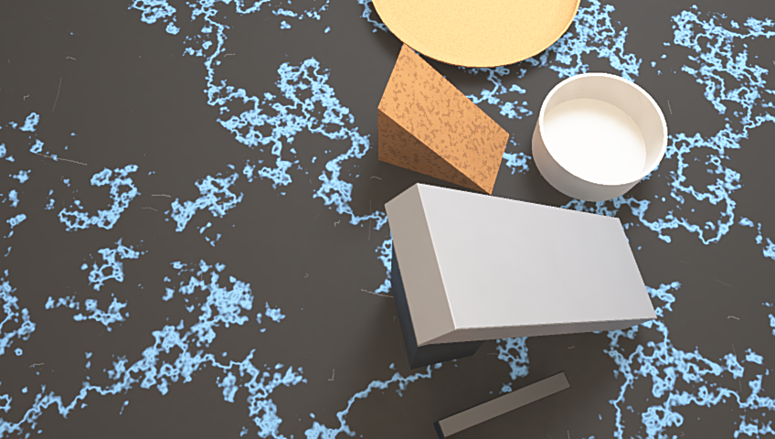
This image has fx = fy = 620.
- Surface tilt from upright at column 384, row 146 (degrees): 0
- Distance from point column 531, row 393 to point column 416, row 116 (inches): 7.8
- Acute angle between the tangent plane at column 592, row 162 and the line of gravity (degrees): 90
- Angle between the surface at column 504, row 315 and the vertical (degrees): 49
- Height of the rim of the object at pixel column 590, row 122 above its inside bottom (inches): 1.1
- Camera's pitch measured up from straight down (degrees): 21
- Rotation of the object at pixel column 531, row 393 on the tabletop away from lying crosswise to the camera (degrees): 20
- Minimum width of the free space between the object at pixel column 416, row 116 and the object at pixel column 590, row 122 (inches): 0.7
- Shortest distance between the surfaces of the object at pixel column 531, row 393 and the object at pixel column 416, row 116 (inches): 5.5
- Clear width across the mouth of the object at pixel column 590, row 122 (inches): 3.5
